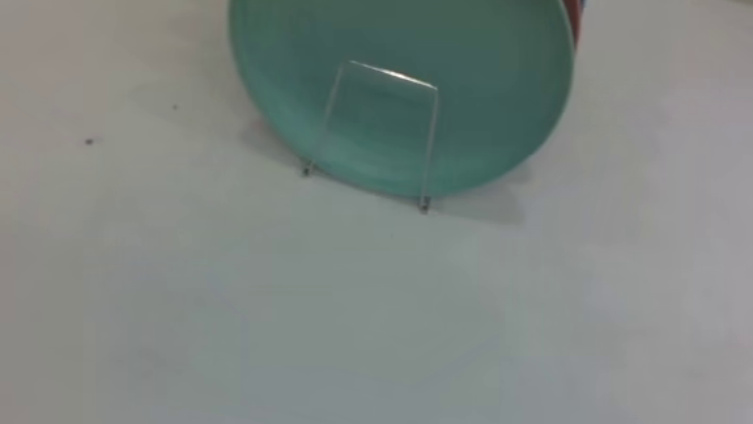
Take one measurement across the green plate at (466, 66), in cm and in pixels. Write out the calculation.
Physical size ~ 20.4 cm
Opposite edges: (252, 99), (566, 99)
Size in pixels = 566 - 252 = 314 px
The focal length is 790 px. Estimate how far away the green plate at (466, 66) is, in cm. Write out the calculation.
Depth = focal length * physical size / size in pixels = 790 * 20.4 / 314 = 51.3 cm
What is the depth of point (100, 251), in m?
0.499
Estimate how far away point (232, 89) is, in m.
0.578
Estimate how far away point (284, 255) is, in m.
0.511
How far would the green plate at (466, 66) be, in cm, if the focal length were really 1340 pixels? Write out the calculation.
Depth = focal length * physical size / size in pixels = 1340 * 20.4 / 314 = 87.1 cm
